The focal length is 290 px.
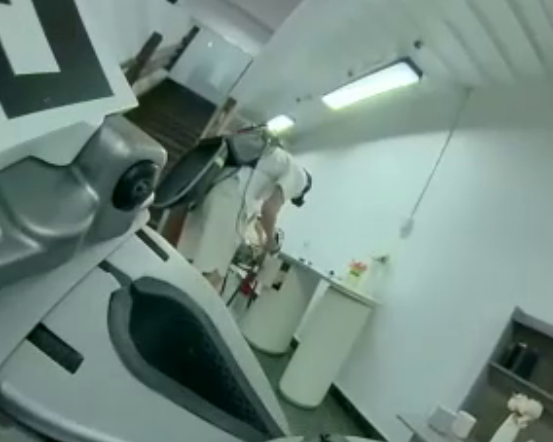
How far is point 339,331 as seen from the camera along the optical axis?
1.49 meters

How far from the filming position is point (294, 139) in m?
4.90

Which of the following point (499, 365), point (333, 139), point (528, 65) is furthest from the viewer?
point (333, 139)

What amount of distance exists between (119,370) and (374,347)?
183.9cm

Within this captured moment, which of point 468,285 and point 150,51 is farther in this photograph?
point 150,51

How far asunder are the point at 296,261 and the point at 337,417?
3.338 feet

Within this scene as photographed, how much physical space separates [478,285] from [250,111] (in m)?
4.66

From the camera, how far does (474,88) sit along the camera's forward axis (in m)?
2.01

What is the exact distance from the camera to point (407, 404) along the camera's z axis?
1.24m

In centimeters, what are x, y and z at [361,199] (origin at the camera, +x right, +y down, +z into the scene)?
(73.2, -20.4, 253.8)

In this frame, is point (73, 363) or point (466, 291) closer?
point (73, 363)

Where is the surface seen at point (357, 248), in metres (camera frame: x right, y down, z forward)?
(0.635, 0.203, 2.260)

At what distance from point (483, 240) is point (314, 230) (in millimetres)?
1734

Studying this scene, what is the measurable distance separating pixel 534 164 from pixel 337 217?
5.558ft

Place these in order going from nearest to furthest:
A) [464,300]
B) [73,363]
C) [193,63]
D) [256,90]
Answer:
[73,363] → [464,300] → [256,90] → [193,63]

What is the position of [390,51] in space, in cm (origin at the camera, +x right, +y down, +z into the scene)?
(88.4, -146.2, 228.9)

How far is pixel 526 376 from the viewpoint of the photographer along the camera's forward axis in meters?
0.77

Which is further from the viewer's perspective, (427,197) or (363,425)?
(427,197)

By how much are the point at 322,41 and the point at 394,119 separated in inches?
38.99

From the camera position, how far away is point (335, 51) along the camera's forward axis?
8.744ft

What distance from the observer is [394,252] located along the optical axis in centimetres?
189.7

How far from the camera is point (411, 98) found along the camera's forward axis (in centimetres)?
267.1

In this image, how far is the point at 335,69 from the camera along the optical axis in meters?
2.91
